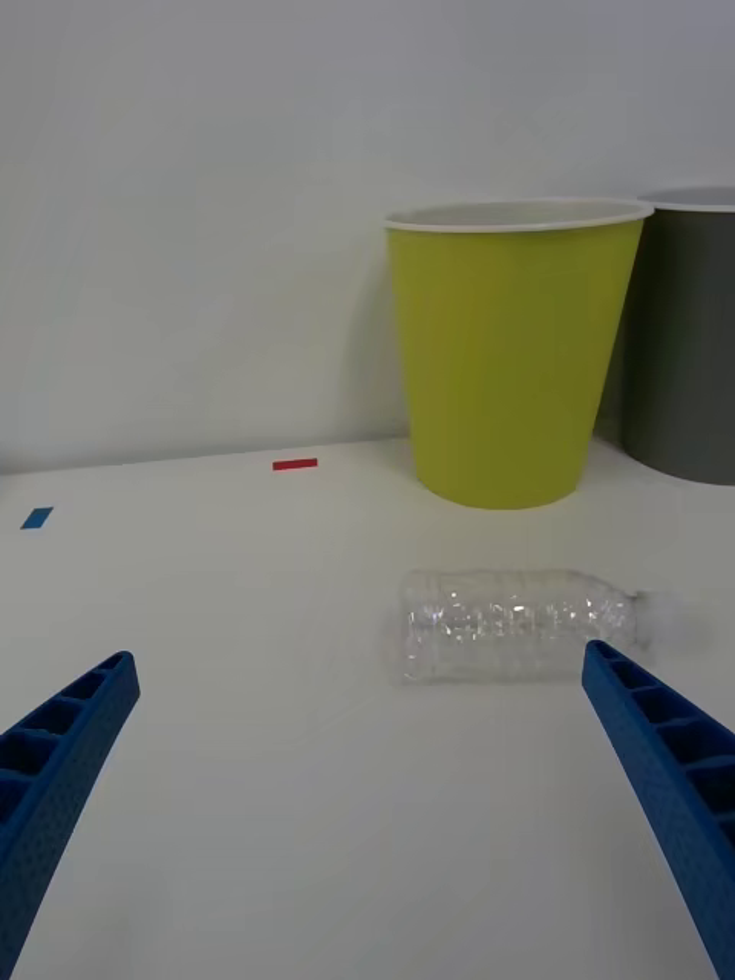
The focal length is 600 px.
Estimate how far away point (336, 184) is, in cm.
54.1
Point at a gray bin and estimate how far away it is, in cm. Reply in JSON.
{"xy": [680, 308], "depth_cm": 48.4}
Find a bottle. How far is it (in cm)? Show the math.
Position in the image: (552, 623)
Opposite edges: (402, 626), (654, 624)
Size in the image = √((654 - 402)² + (626 - 624)²) = 252 px
Actual size ≈ 14.4 cm
Depth = focal length · actual size / size in the image = 600 · 14.4 / 252 = 34.3 cm
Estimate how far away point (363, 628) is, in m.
0.400
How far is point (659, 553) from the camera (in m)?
0.449
